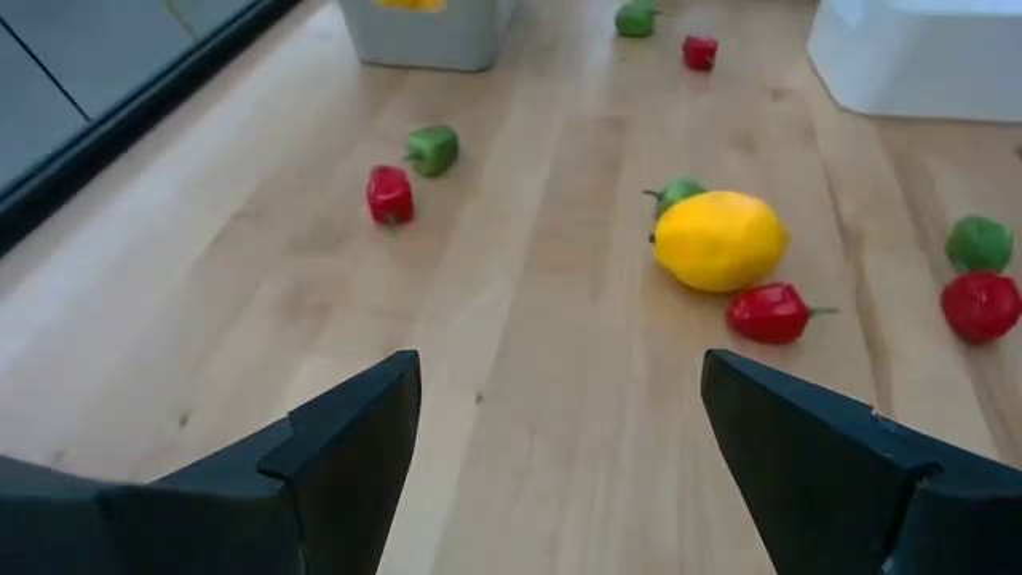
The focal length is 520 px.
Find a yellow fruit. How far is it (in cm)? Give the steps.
Position in the image: (719, 233)
Edges: (655, 241), (788, 241)
Size in the image = 788 - 655 = 133 px
Real size: about 6.7 cm
Distance = focal length * real size / size in the image = 520 * 6.7 / 133 = 26.2 cm
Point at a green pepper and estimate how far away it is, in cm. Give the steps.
Position in the image: (431, 144)
Edges: (407, 155), (459, 147)
Size in the image = sqrt((459 - 407)^2 + (155 - 147)^2) = 53 px
Real size: about 3.7 cm
Distance = focal length * real size / size in the image = 520 * 3.7 / 53 = 36.3 cm
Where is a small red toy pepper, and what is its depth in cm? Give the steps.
Position in the image: (768, 312)
Edges: (765, 342), (794, 287)
Size in the image = sqrt((794 - 765)^2 + (342 - 287)^2) = 62 px
Real size: about 3.1 cm
Distance = focal length * real size / size in the image = 520 * 3.1 / 62 = 26.0 cm
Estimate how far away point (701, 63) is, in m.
0.445
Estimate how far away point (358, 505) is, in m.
0.077
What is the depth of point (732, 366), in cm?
9.5
